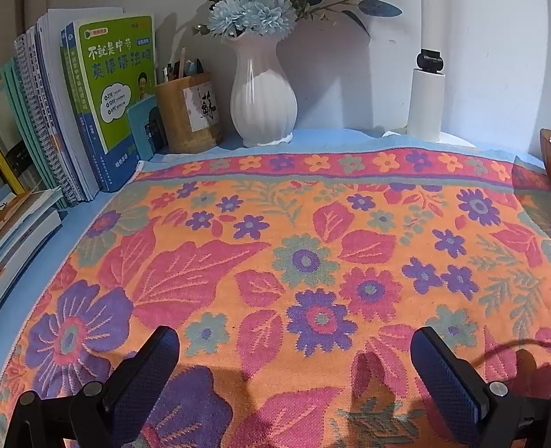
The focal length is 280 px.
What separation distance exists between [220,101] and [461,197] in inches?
15.15

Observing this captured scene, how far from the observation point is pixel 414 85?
30.0cm

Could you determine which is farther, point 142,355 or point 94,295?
point 94,295

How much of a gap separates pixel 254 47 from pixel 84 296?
0.330 m

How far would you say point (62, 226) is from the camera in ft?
1.012

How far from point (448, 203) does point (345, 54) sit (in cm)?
27.8

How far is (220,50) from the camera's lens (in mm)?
374

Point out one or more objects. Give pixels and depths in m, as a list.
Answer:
- white cylinder [425,100]: 0.298 m
- back wall stand books [80,113]: 0.281 m
- white vase [262,100]: 0.332 m
- wooden pen holder [187,113]: 0.371 m

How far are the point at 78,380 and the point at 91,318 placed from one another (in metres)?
0.050

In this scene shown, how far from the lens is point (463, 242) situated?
183mm

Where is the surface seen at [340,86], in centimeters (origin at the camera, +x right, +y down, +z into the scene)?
(9.9, -22.0, 38.8)

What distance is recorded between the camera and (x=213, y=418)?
107 millimetres

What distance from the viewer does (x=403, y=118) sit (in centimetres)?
39.3

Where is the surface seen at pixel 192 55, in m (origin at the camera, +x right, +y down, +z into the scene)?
(-0.143, -0.288, 0.386)

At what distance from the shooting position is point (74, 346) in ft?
0.465

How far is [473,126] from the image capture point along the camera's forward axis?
14.24 inches

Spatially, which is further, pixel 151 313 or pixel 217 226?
pixel 217 226

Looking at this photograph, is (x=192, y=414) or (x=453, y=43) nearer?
(x=192, y=414)
